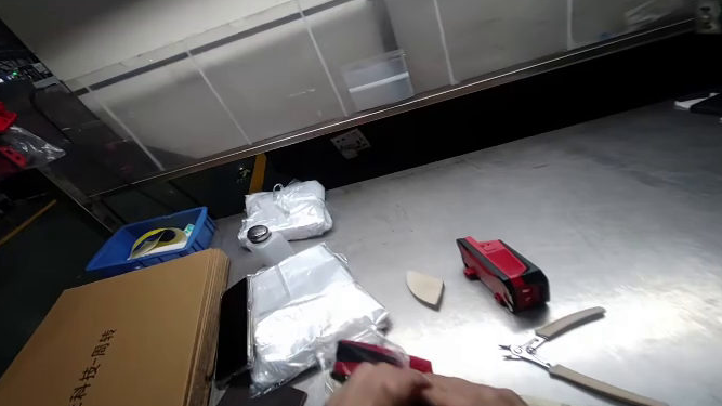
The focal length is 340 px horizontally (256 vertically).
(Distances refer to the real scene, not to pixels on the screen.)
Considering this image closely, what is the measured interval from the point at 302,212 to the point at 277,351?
304 millimetres

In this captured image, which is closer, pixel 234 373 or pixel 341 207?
pixel 234 373

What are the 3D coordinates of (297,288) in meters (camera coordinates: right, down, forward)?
(-0.098, 0.170, 0.534)

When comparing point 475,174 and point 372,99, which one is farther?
point 475,174

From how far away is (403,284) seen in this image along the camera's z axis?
54.6 centimetres

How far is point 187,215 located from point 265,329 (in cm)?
43.3

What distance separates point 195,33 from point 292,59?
0.178 metres

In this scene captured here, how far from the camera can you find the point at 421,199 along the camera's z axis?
0.713 meters

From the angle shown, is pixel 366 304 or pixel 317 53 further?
pixel 317 53

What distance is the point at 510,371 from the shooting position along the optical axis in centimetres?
42.7

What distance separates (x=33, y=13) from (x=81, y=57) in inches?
4.72

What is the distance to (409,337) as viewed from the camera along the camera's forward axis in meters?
0.475

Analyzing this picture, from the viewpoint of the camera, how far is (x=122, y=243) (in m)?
0.733

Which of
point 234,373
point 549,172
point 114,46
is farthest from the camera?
point 549,172

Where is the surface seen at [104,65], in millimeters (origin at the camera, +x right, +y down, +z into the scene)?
(-461, -326, 504)

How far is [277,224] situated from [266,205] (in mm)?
90

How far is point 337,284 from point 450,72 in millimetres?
553

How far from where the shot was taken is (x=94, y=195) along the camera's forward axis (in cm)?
70.1

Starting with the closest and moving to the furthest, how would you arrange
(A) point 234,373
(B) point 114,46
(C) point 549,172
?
(A) point 234,373
(B) point 114,46
(C) point 549,172

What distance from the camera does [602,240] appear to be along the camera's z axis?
559 millimetres

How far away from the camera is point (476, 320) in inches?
19.23

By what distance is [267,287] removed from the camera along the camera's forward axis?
55.0 centimetres

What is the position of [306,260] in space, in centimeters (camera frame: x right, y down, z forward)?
(-9.2, 12.5, 57.9)
